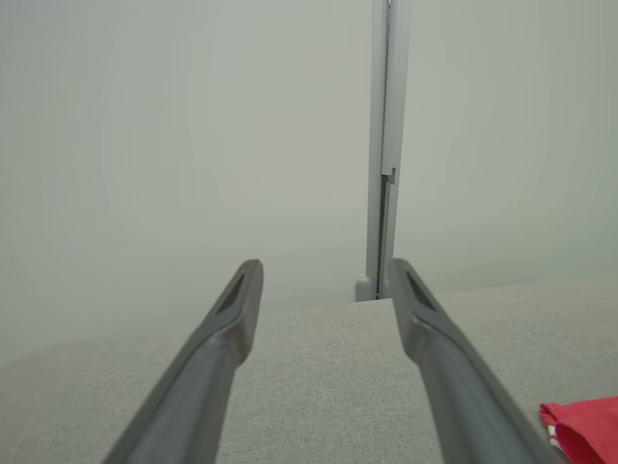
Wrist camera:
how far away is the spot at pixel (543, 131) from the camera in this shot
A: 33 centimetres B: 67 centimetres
B
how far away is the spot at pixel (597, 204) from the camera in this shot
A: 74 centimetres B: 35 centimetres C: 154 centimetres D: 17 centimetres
A
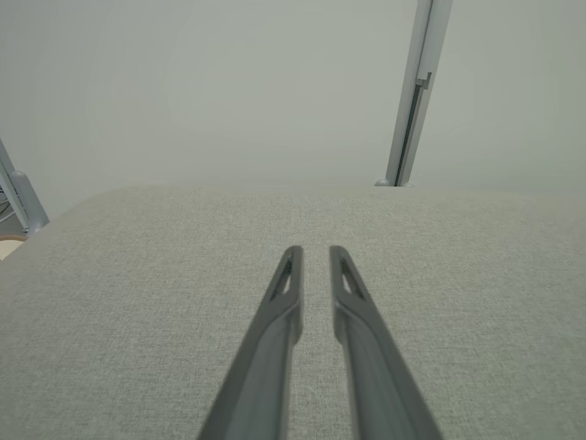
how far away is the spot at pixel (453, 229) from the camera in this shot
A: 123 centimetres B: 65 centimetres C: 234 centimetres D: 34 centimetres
D
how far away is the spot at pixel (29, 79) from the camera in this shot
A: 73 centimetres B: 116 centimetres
A
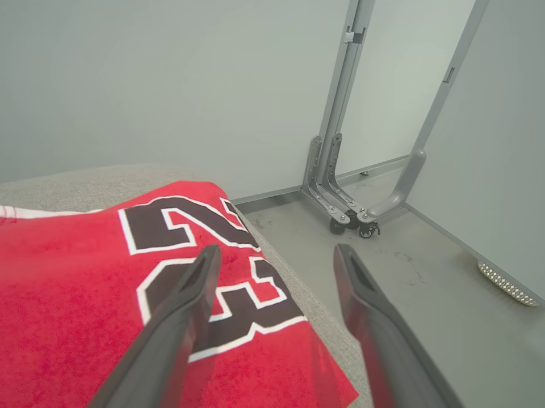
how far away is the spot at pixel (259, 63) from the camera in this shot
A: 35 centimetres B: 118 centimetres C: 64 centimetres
C
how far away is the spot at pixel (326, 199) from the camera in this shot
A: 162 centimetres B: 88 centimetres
B
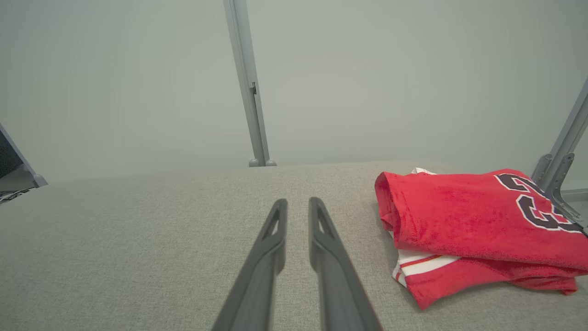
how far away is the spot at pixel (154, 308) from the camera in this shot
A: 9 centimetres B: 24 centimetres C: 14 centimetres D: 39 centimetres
B
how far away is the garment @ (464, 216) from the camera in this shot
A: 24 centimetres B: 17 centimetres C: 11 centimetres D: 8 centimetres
A
